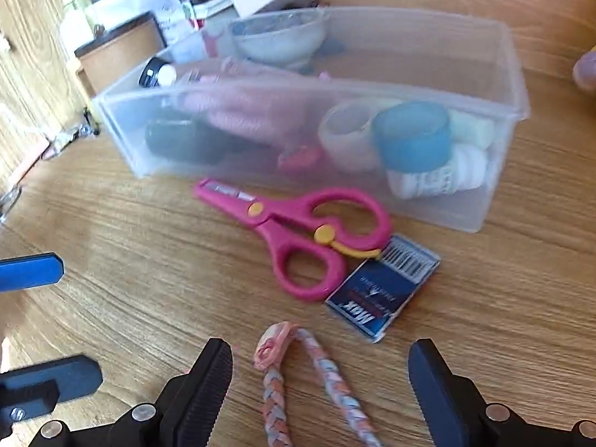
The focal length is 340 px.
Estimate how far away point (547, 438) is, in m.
0.061
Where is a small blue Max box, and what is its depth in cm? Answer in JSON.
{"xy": [371, 297], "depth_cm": 13.9}
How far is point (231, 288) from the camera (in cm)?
16.2
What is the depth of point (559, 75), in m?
0.254
